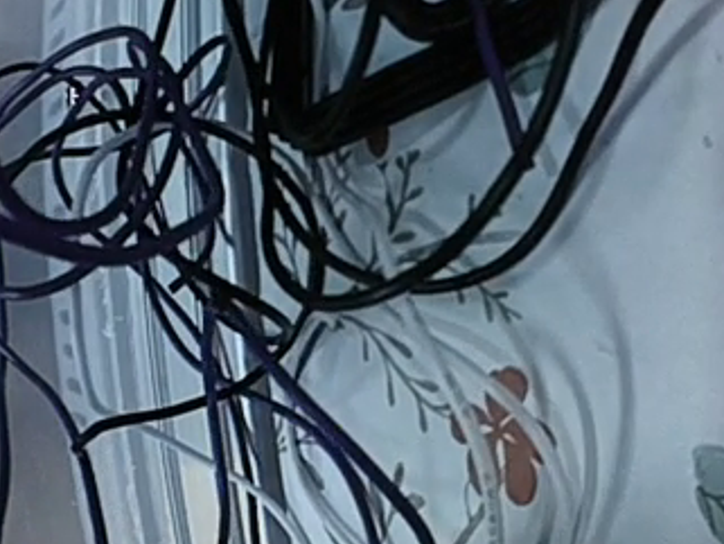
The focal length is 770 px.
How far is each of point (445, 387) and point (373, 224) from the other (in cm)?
2.7

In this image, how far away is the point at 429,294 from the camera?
0.357 ft

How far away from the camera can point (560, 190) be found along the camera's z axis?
0.09 m

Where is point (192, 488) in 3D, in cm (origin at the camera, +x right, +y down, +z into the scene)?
(-4.1, 5.2, 17.8)

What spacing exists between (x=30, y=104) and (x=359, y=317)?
184 mm

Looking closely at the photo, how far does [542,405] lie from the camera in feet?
0.31

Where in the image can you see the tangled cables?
(251, 98)

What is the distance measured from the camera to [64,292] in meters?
0.24

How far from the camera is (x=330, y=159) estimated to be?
0.12 meters

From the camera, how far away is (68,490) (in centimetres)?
25.8

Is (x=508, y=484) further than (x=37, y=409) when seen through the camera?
No

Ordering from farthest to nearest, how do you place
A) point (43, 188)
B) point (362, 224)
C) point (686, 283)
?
1. point (43, 188)
2. point (362, 224)
3. point (686, 283)

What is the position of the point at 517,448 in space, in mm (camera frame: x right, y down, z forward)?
(20, 23, 98)

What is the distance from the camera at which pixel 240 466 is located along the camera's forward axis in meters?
0.16

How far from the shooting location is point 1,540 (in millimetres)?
389

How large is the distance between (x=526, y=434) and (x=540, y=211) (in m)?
0.03

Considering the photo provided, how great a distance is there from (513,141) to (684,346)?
0.103 feet

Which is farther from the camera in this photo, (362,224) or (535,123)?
(362,224)
